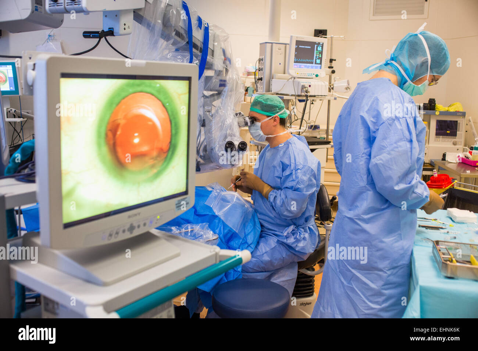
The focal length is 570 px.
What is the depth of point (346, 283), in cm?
205.0
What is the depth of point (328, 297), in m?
2.127
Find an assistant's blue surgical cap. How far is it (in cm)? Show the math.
Pixel: (417, 57)
Opposite edges: (363, 71), (447, 49)
Size in the image = √((447 - 363)² + (71 - 49)²) = 87 px
Actual size ≈ 31.5 cm
Distance = focal length · actual size / size in the image = 570 · 31.5 / 87 = 206.4 cm
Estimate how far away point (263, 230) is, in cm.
241.4
